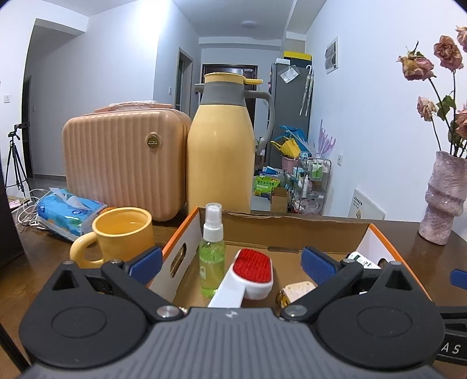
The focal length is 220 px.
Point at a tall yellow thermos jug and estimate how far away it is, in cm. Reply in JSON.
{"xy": [221, 145], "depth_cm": 38.2}
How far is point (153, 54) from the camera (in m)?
2.14
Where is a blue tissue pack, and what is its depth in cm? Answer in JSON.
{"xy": [69, 215], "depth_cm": 31.8}
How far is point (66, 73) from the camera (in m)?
2.22
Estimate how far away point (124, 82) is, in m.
2.27
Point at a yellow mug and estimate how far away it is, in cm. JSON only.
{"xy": [111, 226], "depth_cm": 31.7}
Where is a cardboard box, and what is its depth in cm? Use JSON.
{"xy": [279, 195], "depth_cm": 208.9}
